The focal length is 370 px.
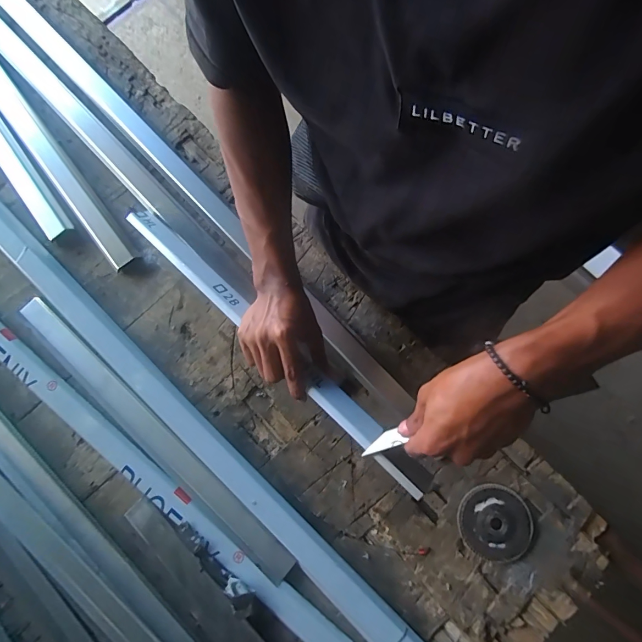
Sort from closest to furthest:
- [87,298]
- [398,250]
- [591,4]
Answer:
1. [591,4]
2. [398,250]
3. [87,298]

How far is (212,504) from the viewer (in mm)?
507

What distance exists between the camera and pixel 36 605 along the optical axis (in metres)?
0.49

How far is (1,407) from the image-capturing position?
545 millimetres

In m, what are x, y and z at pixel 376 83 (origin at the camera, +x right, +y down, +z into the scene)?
(0.037, -0.159, 0.251)

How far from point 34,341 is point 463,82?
0.65 metres

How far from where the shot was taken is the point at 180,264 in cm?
51.6

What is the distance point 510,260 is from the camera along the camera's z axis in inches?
12.95

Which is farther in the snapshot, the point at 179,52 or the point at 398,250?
the point at 179,52

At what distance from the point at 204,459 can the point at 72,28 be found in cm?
77.5

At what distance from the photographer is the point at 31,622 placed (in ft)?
1.61

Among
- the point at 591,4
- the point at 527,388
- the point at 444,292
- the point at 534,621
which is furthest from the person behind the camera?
the point at 534,621

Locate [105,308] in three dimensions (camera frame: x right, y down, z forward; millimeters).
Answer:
(-330, -19, 574)

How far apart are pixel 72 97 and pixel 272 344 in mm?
599

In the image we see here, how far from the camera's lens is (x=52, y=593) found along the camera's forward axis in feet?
1.63

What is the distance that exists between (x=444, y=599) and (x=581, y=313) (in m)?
0.42

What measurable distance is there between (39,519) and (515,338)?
62.3 centimetres

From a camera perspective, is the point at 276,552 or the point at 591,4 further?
the point at 276,552

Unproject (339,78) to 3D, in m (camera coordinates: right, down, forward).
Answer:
(0.014, -0.176, 0.272)

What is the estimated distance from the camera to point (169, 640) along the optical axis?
47.3cm

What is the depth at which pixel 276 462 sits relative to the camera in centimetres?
53.0

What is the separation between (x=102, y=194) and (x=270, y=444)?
47.8 centimetres

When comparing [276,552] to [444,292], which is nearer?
[444,292]
